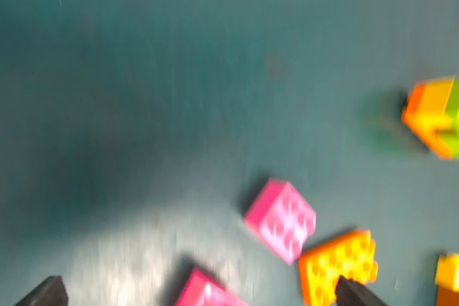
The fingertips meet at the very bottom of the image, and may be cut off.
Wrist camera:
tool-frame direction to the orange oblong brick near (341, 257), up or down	down
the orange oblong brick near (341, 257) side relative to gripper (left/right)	right
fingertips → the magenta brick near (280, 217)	8 centimeters
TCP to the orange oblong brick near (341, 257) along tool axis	8 centimeters
